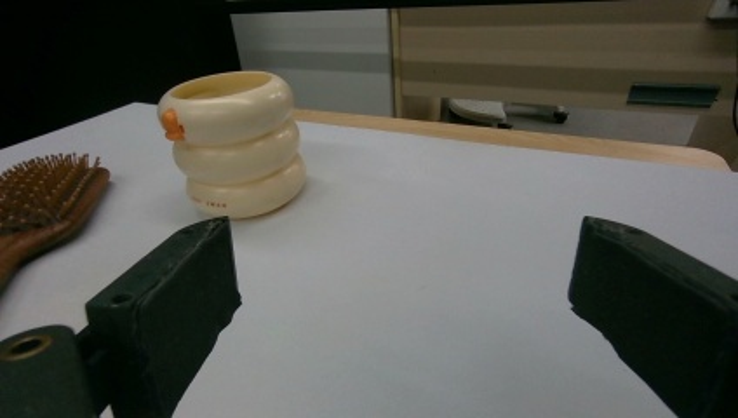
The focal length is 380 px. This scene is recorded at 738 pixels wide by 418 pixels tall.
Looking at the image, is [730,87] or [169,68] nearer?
[730,87]

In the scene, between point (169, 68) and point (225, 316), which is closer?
point (225, 316)

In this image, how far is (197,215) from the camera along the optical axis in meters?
0.32

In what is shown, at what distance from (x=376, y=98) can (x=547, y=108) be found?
0.98 m

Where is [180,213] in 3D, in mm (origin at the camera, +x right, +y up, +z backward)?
(-162, -4, -326)

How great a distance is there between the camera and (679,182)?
0.31 metres

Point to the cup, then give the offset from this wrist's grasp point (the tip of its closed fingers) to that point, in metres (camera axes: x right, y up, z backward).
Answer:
[235,143], offset (-0.105, 0.054, -0.162)

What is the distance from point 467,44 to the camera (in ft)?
4.34

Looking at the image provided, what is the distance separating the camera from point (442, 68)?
4.624ft

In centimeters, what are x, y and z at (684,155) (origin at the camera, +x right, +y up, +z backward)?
(31.7, 5.3, -37.5)

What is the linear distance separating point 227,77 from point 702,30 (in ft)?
4.30

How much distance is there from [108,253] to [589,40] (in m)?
1.36

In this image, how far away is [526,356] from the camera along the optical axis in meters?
0.19

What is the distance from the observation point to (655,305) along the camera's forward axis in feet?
0.23

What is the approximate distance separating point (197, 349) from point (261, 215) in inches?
9.67

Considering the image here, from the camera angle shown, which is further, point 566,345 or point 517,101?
point 517,101

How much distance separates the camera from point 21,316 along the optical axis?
236 millimetres

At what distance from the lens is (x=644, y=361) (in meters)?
0.07
